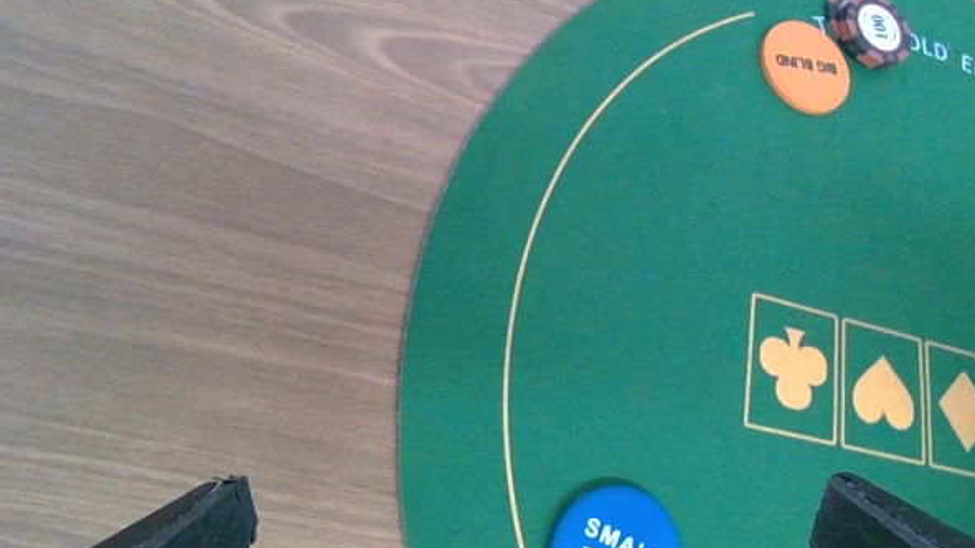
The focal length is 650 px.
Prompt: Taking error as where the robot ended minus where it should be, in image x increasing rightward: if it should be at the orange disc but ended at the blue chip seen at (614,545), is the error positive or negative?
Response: Negative

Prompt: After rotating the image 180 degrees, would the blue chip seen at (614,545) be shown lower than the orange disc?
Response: No

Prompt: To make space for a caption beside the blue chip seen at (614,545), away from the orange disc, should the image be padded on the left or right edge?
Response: Left

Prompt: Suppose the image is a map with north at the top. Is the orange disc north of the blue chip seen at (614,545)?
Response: Yes

